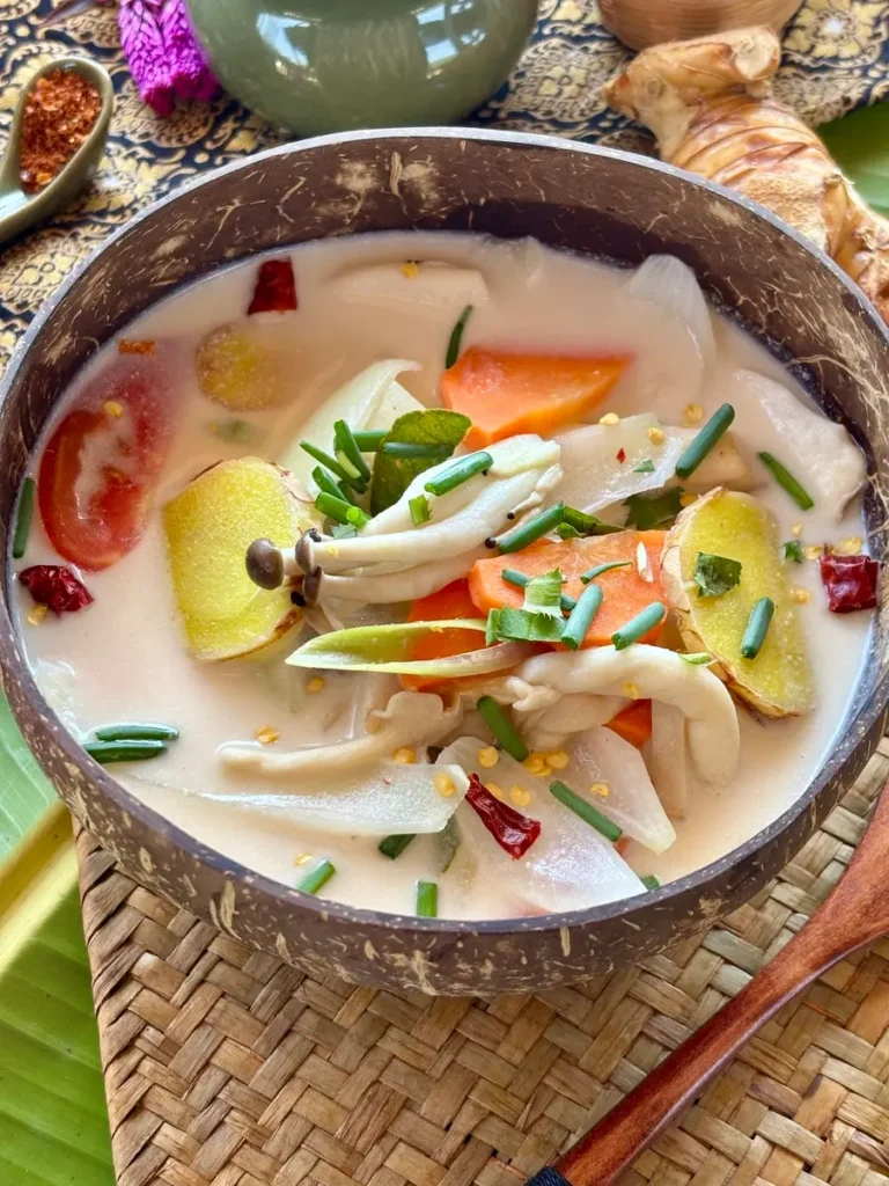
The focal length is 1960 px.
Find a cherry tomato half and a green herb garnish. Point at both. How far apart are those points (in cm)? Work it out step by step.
Cherry tomato half: pixel (105, 461), depth ~ 32.5 cm
Green herb garnish: pixel (413, 465), depth ~ 31.6 cm
Gap in the image plane ~ 5.1 cm
Depth gap = 32.5 - 31.6 = 0.9 cm
Distance = sqrt(gap in the image plane**2 + depth gap**2) = sqrt(5.1**2 + 0.9**2) = 5.2 cm
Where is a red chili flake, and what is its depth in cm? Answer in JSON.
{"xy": [502, 820], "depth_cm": 29.0}
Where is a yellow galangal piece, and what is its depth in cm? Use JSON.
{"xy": [734, 608], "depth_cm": 30.7}
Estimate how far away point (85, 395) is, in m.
0.328
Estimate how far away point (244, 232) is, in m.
0.339
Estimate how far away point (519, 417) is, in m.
0.327
